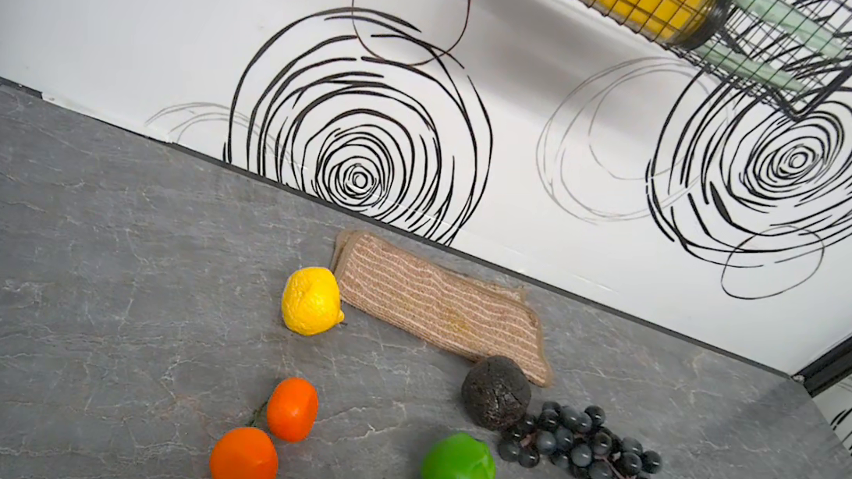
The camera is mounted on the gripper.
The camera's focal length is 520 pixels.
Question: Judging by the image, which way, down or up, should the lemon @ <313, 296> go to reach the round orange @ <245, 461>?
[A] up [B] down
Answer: B

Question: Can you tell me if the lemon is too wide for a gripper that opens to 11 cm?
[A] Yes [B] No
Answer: B

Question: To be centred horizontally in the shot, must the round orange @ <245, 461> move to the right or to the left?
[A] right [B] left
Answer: A

